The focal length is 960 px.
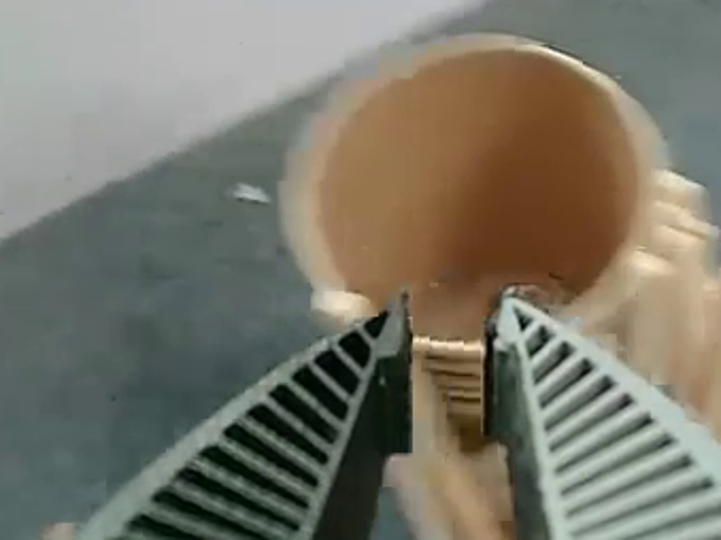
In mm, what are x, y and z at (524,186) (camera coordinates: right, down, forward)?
(42, -21, 243)

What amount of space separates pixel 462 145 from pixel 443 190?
0.015 metres

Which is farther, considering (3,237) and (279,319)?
(3,237)

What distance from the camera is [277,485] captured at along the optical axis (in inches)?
3.92

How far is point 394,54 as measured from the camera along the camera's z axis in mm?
487

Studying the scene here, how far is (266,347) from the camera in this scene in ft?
1.333

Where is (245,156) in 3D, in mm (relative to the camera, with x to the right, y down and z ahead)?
(-56, -55, 468)

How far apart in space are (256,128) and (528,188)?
25.7 cm

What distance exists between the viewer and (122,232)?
18.09 inches

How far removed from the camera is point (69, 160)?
1.504ft

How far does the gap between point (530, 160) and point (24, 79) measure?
26.7cm

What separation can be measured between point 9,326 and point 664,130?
0.995 feet

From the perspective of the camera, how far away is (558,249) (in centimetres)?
25.5

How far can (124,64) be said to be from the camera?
432 millimetres

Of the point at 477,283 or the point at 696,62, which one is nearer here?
the point at 477,283

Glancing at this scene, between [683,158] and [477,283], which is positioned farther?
[683,158]

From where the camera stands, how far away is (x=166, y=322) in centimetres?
42.5

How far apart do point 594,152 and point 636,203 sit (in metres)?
0.021

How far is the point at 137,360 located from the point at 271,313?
0.059 meters

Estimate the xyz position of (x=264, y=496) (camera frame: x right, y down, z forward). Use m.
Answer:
(-0.009, 0.022, 0.098)

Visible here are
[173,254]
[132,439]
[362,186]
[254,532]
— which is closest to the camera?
[254,532]

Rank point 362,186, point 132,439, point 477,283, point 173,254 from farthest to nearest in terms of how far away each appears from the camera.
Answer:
point 173,254
point 132,439
point 477,283
point 362,186

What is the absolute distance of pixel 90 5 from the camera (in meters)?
0.405
